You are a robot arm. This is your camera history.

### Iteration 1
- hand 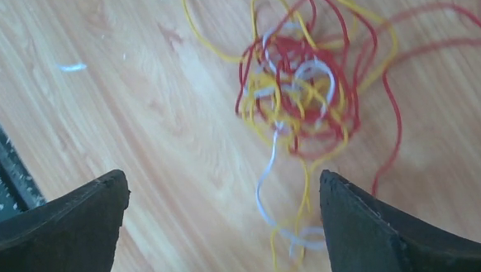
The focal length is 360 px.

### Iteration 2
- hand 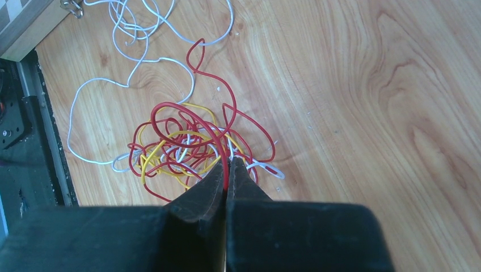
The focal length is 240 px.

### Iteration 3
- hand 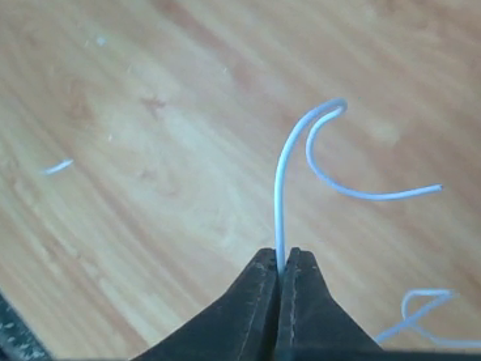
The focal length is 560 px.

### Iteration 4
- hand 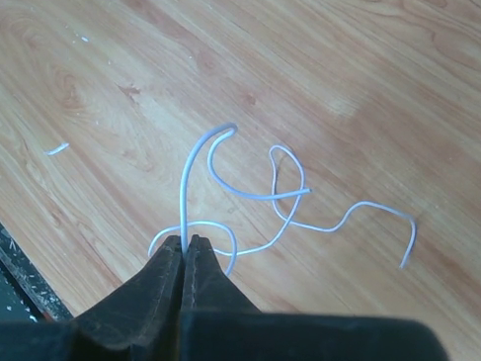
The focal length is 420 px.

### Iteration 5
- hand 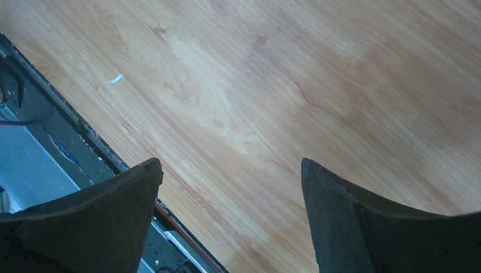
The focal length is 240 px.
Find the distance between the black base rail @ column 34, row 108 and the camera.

0.432 m

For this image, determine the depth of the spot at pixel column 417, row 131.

0.164 m

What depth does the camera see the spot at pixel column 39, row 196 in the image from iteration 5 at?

0.583 m

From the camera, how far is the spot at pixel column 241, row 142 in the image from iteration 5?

0.239 m

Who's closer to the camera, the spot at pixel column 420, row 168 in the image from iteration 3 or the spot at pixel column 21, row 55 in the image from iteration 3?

the spot at pixel column 420, row 168 in the image from iteration 3

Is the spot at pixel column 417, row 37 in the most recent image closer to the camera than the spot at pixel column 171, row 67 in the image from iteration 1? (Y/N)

Y

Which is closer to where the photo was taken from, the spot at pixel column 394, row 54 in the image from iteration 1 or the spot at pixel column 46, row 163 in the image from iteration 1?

the spot at pixel column 394, row 54 in the image from iteration 1

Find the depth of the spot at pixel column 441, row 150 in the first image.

0.206 m

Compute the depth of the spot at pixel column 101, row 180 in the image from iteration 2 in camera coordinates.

0.287 m

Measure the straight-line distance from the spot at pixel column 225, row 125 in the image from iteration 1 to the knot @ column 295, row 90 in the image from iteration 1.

0.056 m

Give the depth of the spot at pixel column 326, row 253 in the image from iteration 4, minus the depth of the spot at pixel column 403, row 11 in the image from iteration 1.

0.099 m

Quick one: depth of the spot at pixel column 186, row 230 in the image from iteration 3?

0.411 m

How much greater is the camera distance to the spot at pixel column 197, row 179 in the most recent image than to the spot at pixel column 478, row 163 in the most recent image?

0.137 m

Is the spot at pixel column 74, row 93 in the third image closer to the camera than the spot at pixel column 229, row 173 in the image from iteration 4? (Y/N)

N

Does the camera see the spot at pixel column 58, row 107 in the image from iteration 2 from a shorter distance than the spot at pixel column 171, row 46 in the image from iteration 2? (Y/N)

N

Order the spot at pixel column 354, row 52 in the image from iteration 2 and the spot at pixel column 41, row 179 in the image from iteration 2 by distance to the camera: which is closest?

the spot at pixel column 354, row 52 in the image from iteration 2

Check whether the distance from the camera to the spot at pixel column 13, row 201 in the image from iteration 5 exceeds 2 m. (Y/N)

N

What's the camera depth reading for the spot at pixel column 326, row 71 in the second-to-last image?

0.300 m

